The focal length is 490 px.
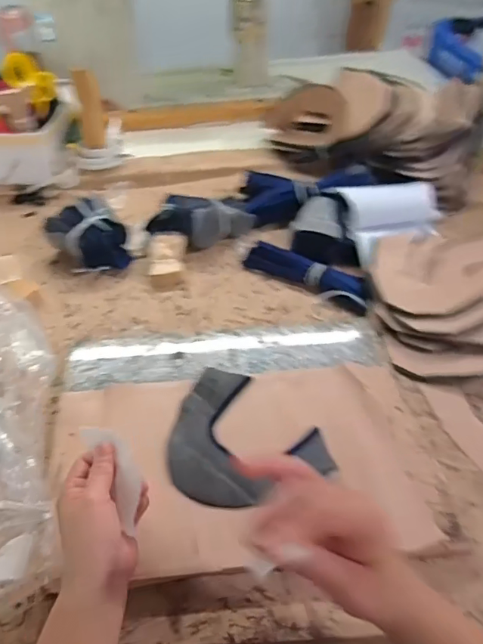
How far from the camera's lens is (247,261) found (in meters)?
0.766

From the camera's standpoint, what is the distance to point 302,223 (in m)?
0.757

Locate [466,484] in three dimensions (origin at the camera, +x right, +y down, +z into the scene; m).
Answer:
(0.229, 0.171, 0.545)

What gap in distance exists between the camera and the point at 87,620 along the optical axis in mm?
344

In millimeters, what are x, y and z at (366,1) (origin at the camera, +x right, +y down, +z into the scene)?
(495, -1317, 2187)

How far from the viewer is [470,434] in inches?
23.06

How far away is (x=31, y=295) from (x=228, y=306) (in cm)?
28.5

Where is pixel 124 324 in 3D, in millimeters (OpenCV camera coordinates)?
(-167, 4, 677)

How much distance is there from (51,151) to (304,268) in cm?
50.0

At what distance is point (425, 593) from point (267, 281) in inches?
18.51

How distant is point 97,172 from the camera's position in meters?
0.897

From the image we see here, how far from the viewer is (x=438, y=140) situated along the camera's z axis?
86.8 cm

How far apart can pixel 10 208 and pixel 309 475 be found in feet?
2.467

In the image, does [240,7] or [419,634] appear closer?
[419,634]

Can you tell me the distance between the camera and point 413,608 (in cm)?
32.6

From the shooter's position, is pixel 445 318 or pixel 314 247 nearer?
pixel 445 318

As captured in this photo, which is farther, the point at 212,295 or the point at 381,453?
the point at 212,295

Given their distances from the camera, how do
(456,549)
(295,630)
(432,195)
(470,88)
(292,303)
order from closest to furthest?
1. (295,630)
2. (456,549)
3. (292,303)
4. (432,195)
5. (470,88)

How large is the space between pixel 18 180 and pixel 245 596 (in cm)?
76.6

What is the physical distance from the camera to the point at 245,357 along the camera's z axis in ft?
2.028

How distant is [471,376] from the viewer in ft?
2.118

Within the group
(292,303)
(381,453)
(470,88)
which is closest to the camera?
(381,453)

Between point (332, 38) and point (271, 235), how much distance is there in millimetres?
2064
